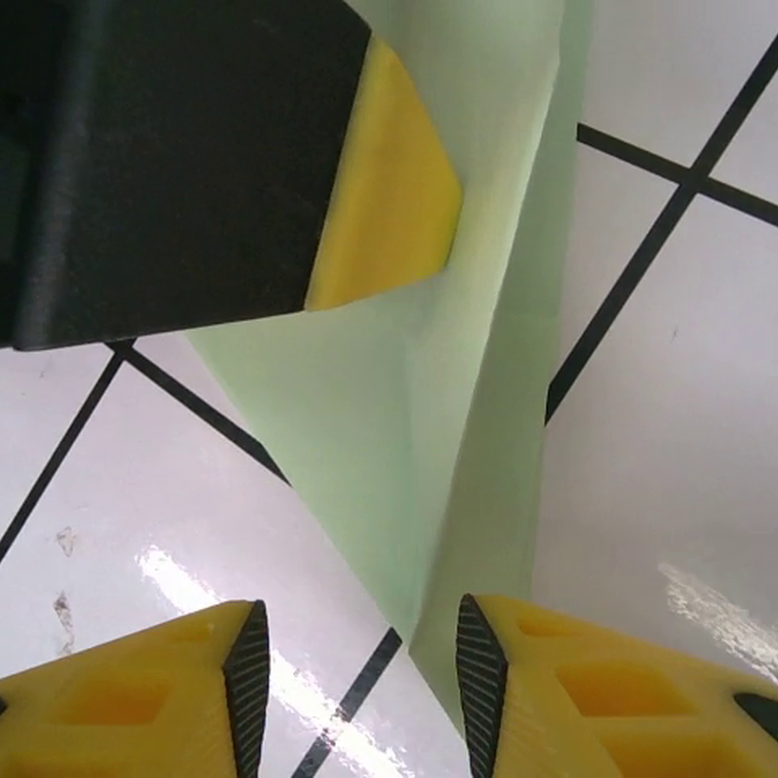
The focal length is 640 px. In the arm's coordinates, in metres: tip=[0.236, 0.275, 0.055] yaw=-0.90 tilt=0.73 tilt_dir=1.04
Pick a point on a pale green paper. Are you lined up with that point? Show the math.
Pale green paper: pixel (359, 396)
Spot straight below the gripper: (429, 598)
Error right in the picture ≈ -0.014 m
Error up in the picture ≈ 0.045 m
Picture right, in the arm's axes = (cos(yaw), sin(yaw)) = (cos(-0.90), sin(-0.90)) = (0.622, -0.783)
Picture up, in the arm's axes = (-sin(yaw), cos(yaw)) = (0.783, 0.622)
Move = error right · picture right + error up · picture up = -0.014 · (0.622, -0.783) + 0.045 · (0.783, 0.622) = (0.027, 0.039) m
Goal = tip + move = (0.236, 0.275) + (0.027, 0.039) = (0.263, 0.314) m
Length of the move = √(0.027² + 0.039²) = 0.047 m
Lined up (within 0.02 m)? 0.047 ≥ 0.02, so no
